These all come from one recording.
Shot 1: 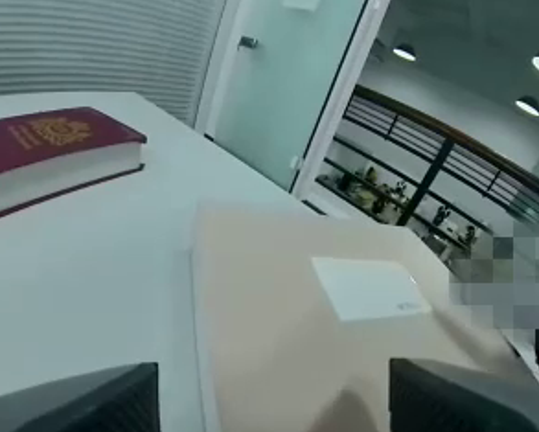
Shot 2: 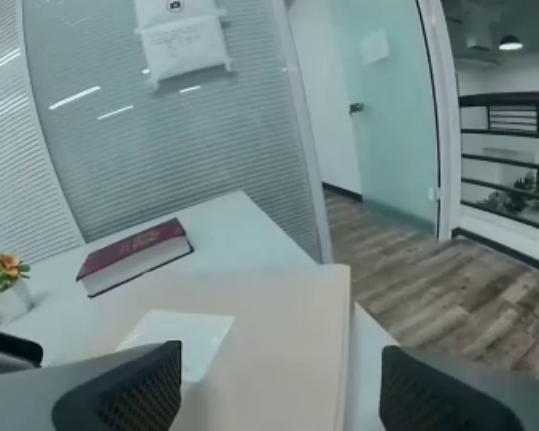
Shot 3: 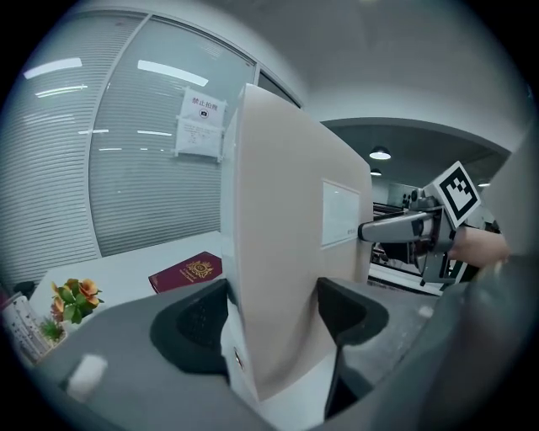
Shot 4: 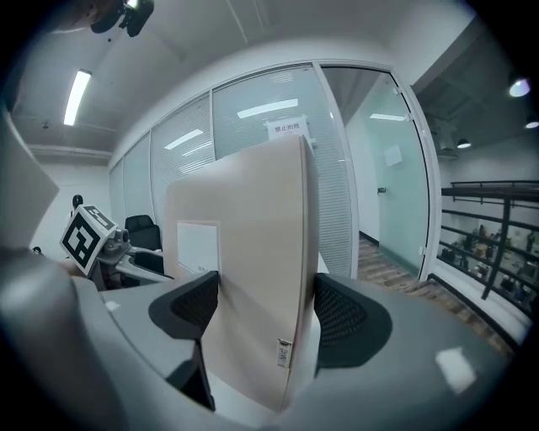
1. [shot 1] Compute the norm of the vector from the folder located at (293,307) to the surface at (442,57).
229.5 in.
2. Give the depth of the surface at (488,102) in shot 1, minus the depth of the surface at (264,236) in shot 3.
162.1 in.
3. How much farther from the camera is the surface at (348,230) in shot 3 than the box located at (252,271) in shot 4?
1.5 in.
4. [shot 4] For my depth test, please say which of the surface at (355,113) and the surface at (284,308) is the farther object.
The surface at (355,113).
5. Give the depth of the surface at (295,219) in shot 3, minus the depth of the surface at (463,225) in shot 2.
-50.2 in.
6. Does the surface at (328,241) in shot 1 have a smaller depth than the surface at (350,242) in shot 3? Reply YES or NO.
NO.
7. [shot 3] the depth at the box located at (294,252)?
3.1 in.
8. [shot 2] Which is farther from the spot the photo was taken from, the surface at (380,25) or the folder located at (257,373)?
The surface at (380,25).
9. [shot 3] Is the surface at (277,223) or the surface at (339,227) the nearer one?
The surface at (277,223).
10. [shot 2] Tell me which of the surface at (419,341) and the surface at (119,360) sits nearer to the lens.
The surface at (119,360).
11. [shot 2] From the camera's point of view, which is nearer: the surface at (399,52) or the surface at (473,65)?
The surface at (399,52).
